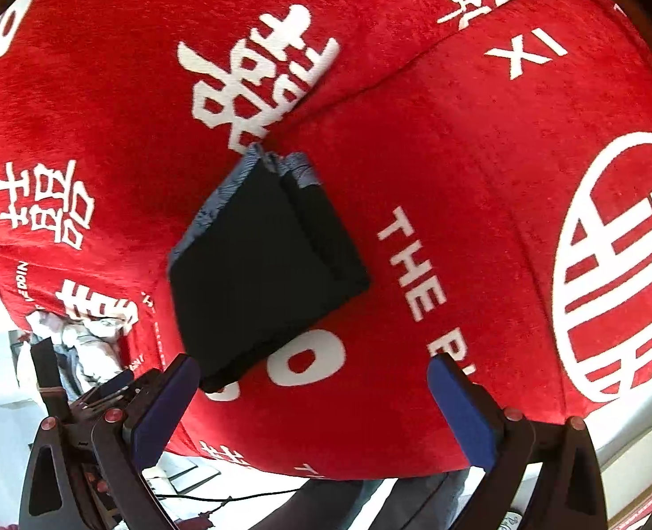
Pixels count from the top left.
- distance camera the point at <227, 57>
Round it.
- Estimated at 22 centimetres.
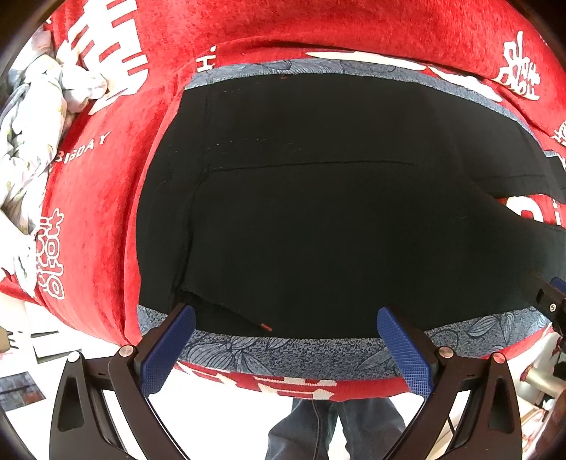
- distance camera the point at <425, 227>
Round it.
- Estimated at 16 centimetres.
